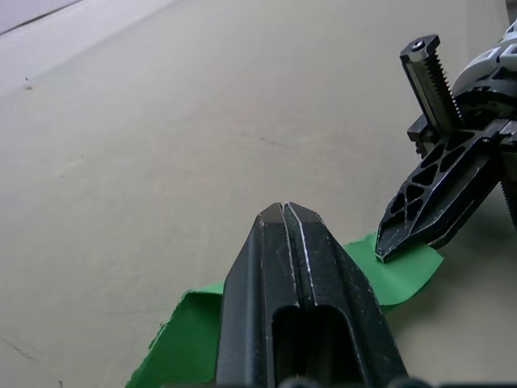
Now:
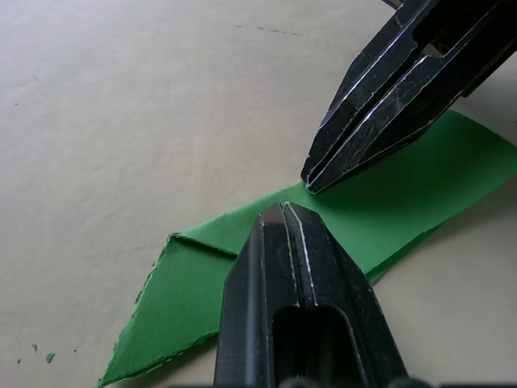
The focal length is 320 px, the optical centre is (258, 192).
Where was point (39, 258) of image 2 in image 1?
[70, 308]
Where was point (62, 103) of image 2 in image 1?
[101, 179]
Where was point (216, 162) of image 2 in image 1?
[218, 246]
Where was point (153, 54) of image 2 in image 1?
[177, 148]
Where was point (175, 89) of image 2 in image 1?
[192, 180]
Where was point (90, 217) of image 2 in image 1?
[115, 279]
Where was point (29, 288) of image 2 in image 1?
[60, 333]
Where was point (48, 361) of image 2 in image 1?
out of view
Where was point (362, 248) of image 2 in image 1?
hidden
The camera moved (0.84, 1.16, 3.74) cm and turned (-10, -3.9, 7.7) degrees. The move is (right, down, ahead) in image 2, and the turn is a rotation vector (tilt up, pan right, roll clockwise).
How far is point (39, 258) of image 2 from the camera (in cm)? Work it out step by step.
Match in image 1: (70, 308)
Lens distortion: small
Without the rotation = (70, 308) rotated by (10, 3.9, -7.7) degrees = (119, 266)
Shift in x = 119 - 39 = 80 px
Pixels from centre = 119 - 258 = -139 px
Depth = (focal length * move right - pixels from centre * move ahead) / shift = (320 * 0.84 - (-139) * 3.74) / 80 = (268.8 - (-519.86)) / 80 = 788.66 / 80 = 9.9 cm
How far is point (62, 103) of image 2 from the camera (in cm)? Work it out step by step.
Match in image 1: (101, 179)
Lens distortion: small
Without the rotation = (101, 179) rotated by (10, 3.9, -7.7) degrees = (121, 143)
Shift in x = 121 - 62 = 59 px
Pixels from centre = 121 - 258 = -137 px
Depth = (focal length * move right - pixels from centre * move ahead) / shift = (320 * 0.84 - (-137) * 3.74) / 59 = (268.8 - (-512.38)) / 59 = 781.18 / 59 = 13.2 cm
